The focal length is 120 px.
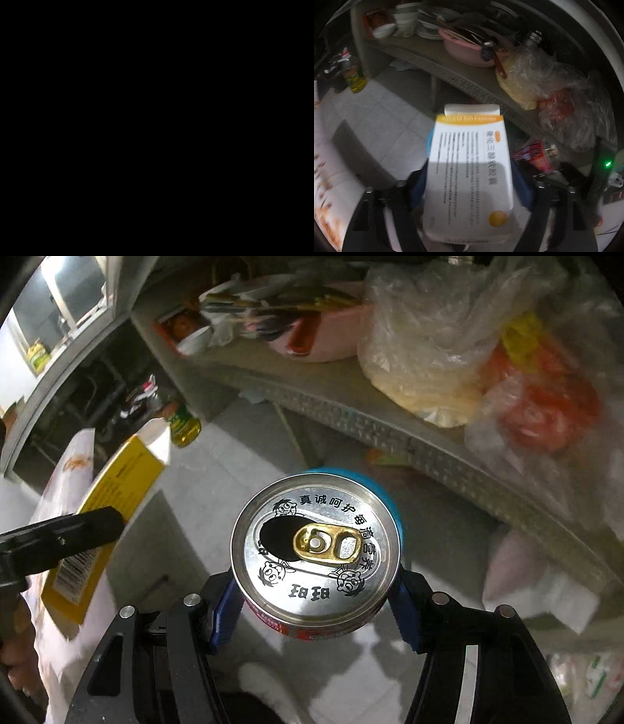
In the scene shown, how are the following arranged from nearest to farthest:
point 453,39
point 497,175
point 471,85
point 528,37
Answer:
point 497,175, point 453,39, point 471,85, point 528,37

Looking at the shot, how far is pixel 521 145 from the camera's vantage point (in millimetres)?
630

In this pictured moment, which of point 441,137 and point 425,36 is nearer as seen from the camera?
point 441,137

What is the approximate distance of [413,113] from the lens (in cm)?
60.7

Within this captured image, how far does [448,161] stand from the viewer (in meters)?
0.093

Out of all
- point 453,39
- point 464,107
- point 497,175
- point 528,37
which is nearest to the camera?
point 497,175

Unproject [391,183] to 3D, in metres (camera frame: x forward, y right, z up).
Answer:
(0.439, -0.370, -0.249)

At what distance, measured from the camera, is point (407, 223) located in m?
0.040

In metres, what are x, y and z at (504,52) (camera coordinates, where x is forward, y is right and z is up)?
(0.275, 0.099, 0.219)

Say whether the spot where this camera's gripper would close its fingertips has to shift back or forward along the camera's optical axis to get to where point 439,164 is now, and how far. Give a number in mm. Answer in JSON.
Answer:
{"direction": "back", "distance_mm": 39}

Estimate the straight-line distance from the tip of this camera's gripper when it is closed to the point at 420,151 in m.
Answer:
0.478

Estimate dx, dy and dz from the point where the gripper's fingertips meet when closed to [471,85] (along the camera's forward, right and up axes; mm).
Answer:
(201, 9, 166)

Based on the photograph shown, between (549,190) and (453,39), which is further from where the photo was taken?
(453,39)

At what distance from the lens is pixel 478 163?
0.092 meters

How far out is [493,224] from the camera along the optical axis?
0.065 m

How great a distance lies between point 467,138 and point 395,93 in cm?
73.5

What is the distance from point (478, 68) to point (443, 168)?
0.353 m

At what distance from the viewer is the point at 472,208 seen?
0.237ft

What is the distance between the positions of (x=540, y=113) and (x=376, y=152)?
723 millimetres

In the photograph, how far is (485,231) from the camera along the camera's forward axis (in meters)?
0.061

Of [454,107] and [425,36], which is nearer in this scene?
[454,107]

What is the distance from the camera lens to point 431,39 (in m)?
0.363

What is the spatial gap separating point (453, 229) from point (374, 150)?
24.92 inches

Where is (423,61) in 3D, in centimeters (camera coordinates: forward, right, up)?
(33.7, -15.5, 23.6)

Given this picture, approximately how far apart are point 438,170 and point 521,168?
6.8 cm

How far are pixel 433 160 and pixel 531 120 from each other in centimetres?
32.2

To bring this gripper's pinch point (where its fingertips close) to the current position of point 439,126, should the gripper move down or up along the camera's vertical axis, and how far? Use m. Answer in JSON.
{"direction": "up", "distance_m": 0.039}
